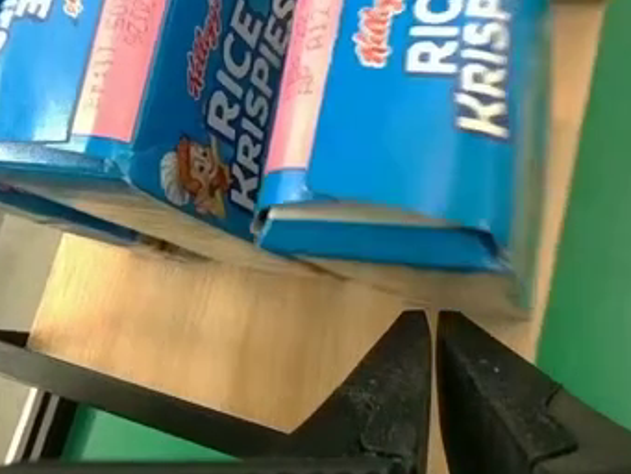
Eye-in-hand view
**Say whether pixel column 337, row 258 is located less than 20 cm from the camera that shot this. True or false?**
true

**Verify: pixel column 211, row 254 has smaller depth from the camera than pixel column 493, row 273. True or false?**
false

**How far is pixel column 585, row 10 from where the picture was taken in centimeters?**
20.1

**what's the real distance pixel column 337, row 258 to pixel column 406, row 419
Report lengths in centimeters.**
3.3

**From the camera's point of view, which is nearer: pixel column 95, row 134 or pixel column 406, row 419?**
pixel column 406, row 419

